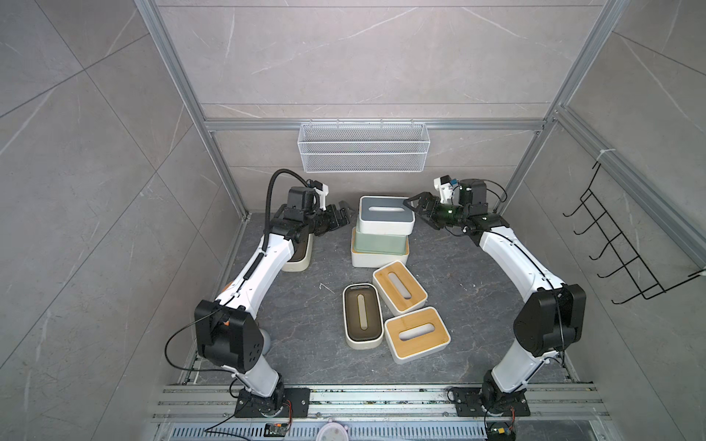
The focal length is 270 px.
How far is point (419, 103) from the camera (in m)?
0.89
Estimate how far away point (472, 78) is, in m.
0.83
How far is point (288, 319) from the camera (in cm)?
91.0
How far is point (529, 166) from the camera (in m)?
1.06
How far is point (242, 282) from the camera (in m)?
0.47
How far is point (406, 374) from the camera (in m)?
0.80
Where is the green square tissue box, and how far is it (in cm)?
(376, 243), 104.9 cm
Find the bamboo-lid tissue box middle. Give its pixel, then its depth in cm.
(393, 283), 97.5 cm
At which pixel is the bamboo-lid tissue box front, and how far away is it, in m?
(410, 336), 0.857 m
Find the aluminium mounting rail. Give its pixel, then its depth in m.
(203, 402), 0.764 m
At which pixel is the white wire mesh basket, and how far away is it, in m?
(334, 151), 1.024 m
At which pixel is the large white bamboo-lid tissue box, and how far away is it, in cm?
(365, 260), 99.5 cm
